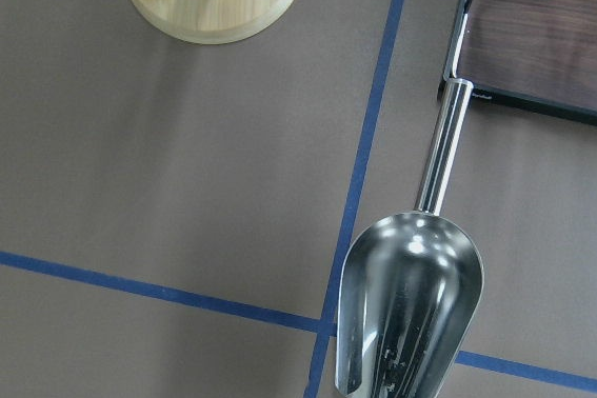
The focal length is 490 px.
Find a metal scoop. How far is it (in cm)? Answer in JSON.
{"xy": [411, 289], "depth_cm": 34.1}
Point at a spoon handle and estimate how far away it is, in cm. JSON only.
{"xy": [459, 88], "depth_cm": 33.0}
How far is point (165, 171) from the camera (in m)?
0.383
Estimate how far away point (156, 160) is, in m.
0.383
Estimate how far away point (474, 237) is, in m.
0.379
